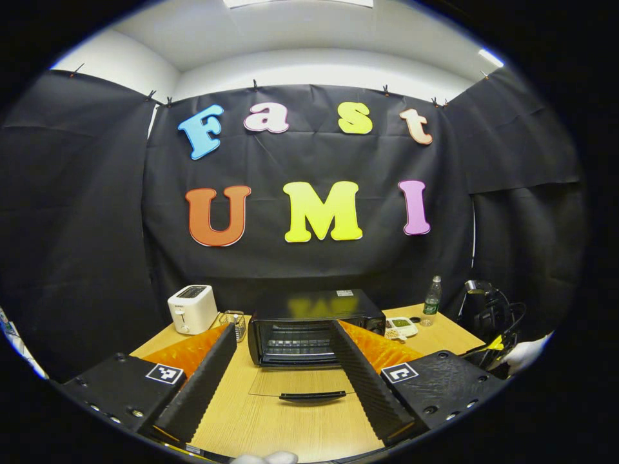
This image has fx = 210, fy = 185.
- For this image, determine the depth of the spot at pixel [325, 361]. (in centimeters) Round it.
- The spot at pixel [325, 361] sits about 41 centimeters away.
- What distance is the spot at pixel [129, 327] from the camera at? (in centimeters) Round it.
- It's about 53 centimeters away.
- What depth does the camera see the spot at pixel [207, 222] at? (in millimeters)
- Around 777 millimeters.
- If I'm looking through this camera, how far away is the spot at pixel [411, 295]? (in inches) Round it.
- Its depth is about 33 inches.
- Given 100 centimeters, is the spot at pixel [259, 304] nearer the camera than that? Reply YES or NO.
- YES
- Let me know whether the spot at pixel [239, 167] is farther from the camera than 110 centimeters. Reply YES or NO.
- NO
